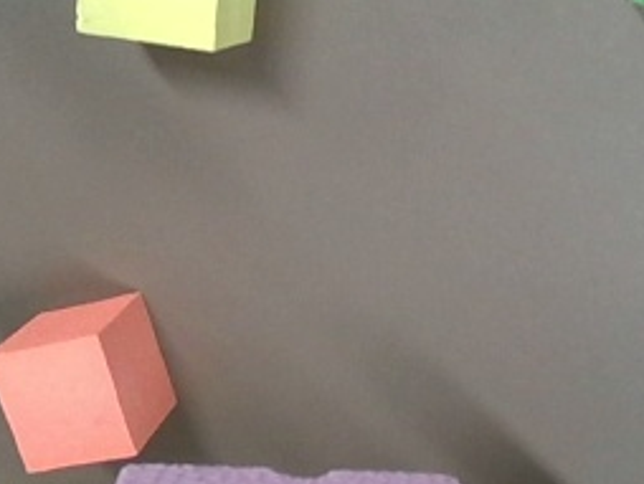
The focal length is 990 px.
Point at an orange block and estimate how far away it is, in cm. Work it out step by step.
Location: (82, 381)
Edge pixels: (3, 412), (162, 361)
Apparent size = √((162 − 3)² + (412 − 361)²) = 167 px
True size ≈ 7.9 cm
Depth = focal length × true size ÷ apparent size = 990 × 7.9 ÷ 167 = 46.8 cm
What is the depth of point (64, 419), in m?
0.457
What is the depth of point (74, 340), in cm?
44.4
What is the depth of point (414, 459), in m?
0.500
